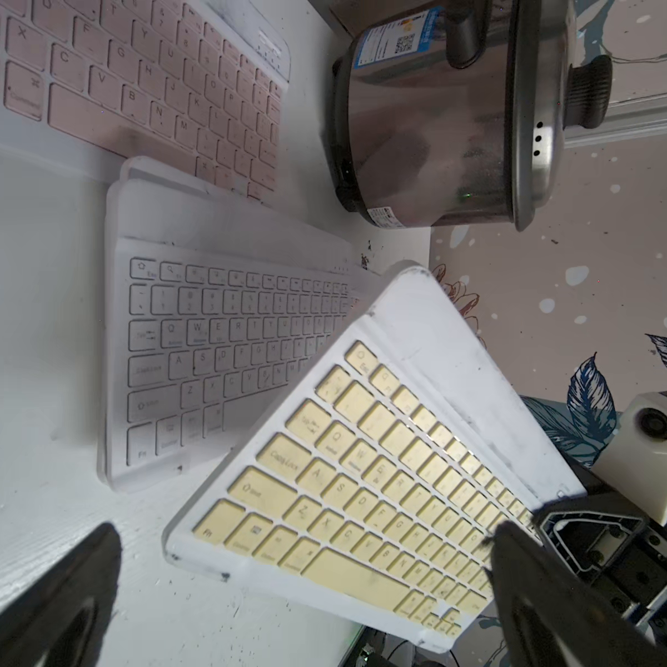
camera range to the white keypad seen at (229, 357) (centimetres) ... 25.1
side shift to align with the white keypad seen at (229, 357) (centimetres; count right as positive) ... -4.9
